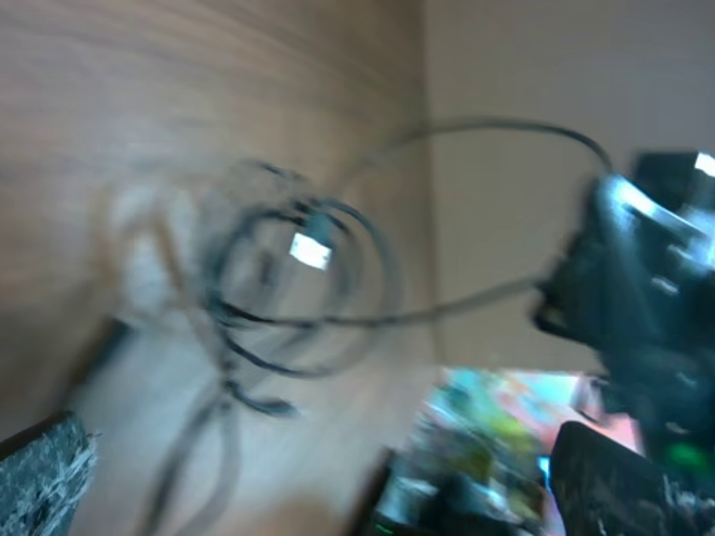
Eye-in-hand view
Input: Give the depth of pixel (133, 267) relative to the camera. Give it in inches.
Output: 9.7 in
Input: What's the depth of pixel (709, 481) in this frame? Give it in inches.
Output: 12.4 in
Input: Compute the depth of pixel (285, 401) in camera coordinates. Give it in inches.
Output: 15.6 in
